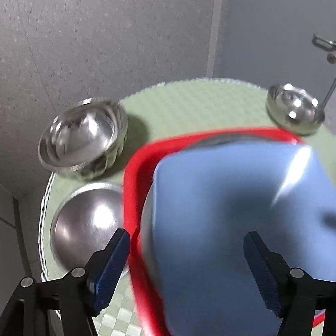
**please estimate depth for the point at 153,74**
113.0 cm

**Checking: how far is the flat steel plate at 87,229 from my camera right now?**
27.1 cm

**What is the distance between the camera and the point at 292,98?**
37.0 cm

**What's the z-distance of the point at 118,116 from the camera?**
33.4 cm

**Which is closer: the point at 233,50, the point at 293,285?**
the point at 293,285

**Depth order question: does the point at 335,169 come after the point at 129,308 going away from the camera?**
yep

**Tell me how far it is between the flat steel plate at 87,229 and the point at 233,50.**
131.1 cm

